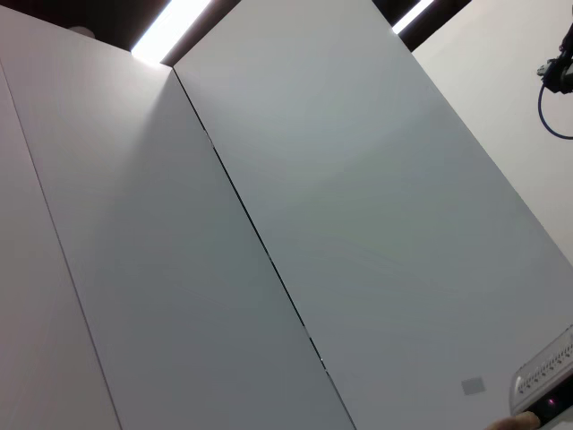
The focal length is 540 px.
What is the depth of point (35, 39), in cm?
88.4
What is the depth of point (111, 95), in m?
0.943
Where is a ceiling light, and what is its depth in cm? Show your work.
Location: (167, 29)
Endpoints: (158, 16), (182, 36)
Apparent size = √((182 - 158)² + (36 - 16)²) = 31 px
Physical size ≈ 17.9 cm
Distance = focal length × physical size / apparent size = 540 × 17.9 / 31 = 311.8 cm
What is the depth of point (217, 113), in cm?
110.0
